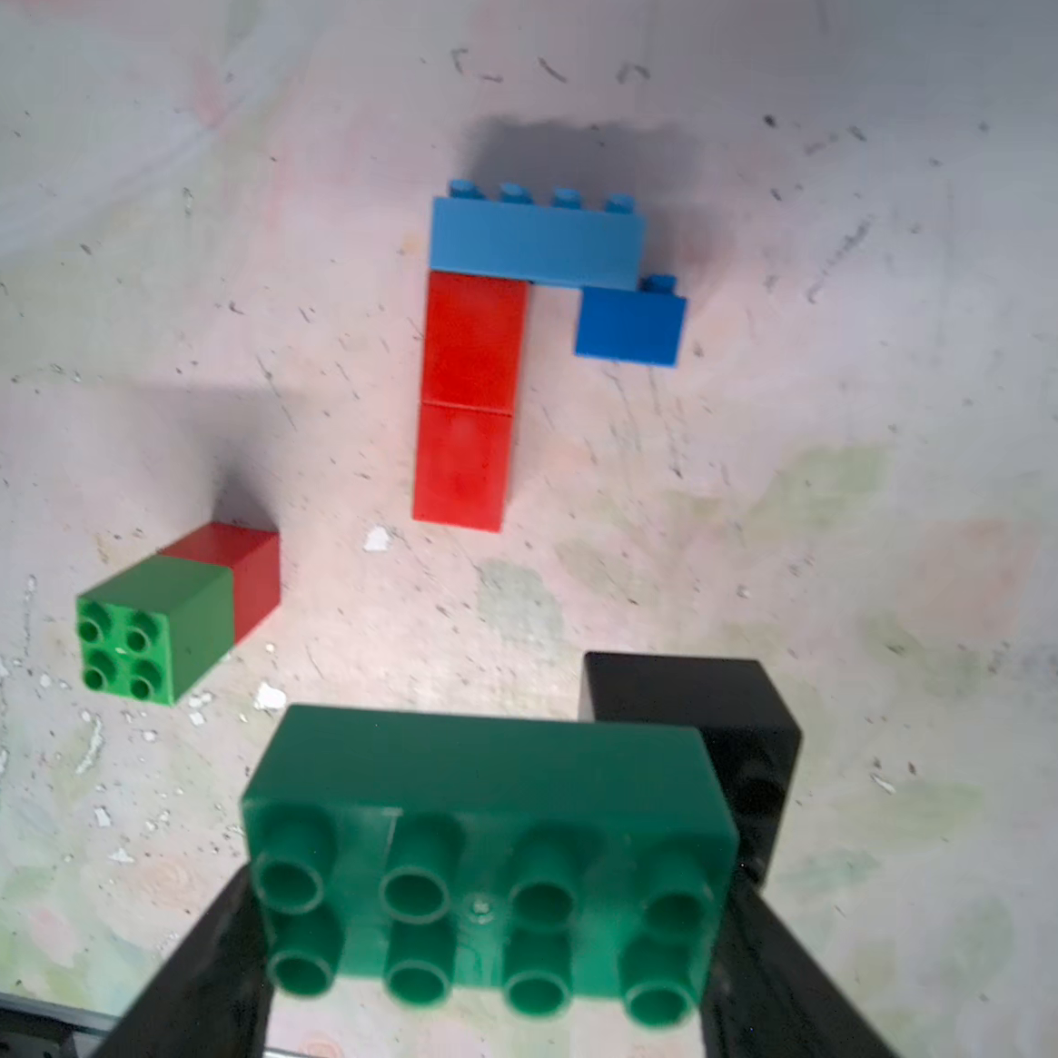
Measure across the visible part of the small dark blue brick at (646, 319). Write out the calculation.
Actual size ≈ 3.1 cm
Opposite edges: (580, 311), (683, 324)
Apparent size = √((683 − 580)² + (324 − 311)²) = 104 px
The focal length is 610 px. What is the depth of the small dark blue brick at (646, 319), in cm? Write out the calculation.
Distance from the camera = focal length × actual size / apparent size = 610 × 3.1 / 104 = 18.2 cm
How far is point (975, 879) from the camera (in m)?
0.258
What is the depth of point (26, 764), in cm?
32.9
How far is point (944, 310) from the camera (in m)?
0.202
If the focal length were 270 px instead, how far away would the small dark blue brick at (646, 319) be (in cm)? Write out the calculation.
Distance from the camera = focal length × actual size / apparent size = 270 × 3.1 / 104 = 8.0 cm
